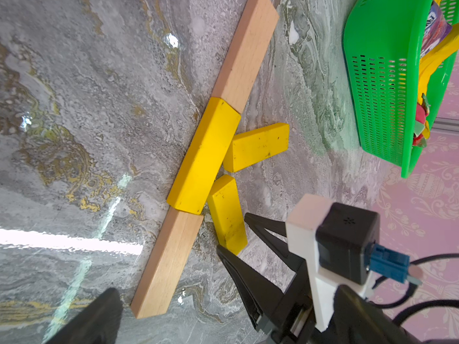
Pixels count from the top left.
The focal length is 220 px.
Width of the yellow block @ <205, 156> please.
A. 7 mm
B. 32 mm
C. 15 mm
=> B. 32 mm
Distance of the yellow block @ <205, 156> from the lens?
A. 399 mm
B. 181 mm
C. 877 mm
=> B. 181 mm
In this picture, how far from the camera is the wood block @ <247, 47>?
A. 115 mm
B. 181 mm
=> B. 181 mm
Determine the length of the yellow block @ <205, 156>.
A. 177 mm
B. 348 mm
C. 90 mm
D. 682 mm
=> C. 90 mm
